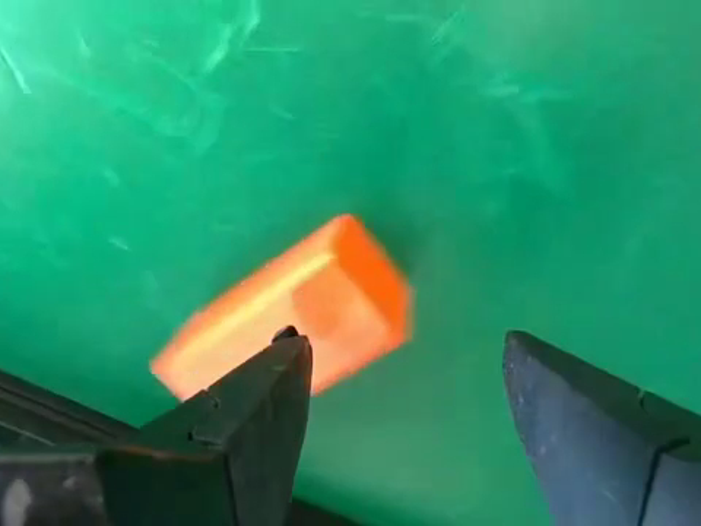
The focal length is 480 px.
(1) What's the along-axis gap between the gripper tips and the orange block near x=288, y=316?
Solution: 30 millimeters.
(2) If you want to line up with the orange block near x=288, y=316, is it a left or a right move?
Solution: Left.
